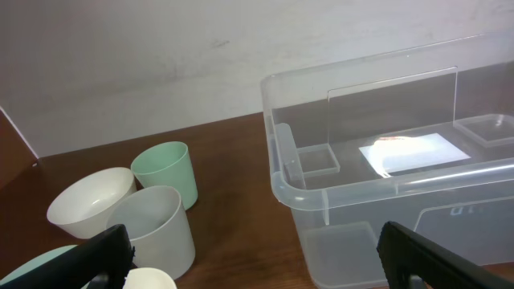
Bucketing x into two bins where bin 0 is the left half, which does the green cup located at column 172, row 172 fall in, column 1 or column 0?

Column 0

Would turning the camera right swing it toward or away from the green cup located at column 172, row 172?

Away from

